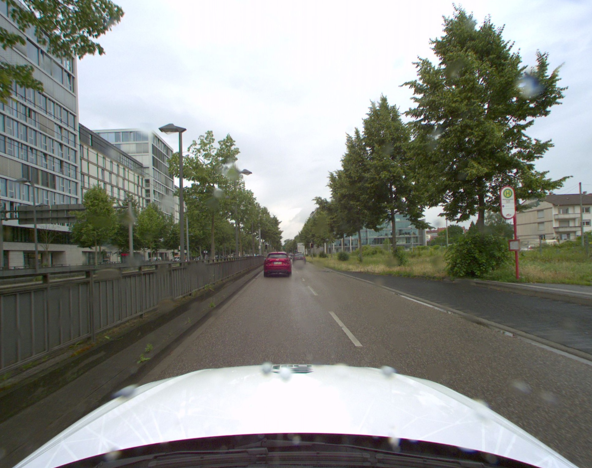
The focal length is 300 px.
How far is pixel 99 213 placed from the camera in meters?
22.4

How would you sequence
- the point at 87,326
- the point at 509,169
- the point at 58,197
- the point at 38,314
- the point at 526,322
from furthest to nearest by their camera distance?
the point at 58,197, the point at 509,169, the point at 526,322, the point at 87,326, the point at 38,314

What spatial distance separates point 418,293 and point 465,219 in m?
6.46

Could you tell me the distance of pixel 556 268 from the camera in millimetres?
12267

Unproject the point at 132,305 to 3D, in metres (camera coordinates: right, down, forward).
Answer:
(-2.72, 1.18, 4.77)

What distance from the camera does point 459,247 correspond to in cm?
1271

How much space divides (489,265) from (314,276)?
407 inches

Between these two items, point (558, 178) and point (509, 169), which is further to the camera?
point (509, 169)

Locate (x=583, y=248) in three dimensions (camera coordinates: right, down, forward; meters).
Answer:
(20.54, 1.06, 22.41)

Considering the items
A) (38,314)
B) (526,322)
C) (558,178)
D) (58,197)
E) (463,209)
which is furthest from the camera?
(58,197)

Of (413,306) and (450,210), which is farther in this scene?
(450,210)

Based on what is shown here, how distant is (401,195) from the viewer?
21.1 m

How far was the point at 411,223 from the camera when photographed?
2374cm

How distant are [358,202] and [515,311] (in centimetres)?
1586

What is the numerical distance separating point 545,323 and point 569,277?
24.4 feet

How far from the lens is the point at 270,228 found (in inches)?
1997

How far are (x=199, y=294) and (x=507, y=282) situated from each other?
35.5 ft

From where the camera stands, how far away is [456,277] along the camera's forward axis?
13.0 meters

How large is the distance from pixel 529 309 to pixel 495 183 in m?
8.46

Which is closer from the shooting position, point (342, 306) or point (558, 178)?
point (342, 306)

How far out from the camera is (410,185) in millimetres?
20238

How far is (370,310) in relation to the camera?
7.83m

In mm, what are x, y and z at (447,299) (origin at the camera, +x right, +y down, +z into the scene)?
(4474, 1945, 9013)
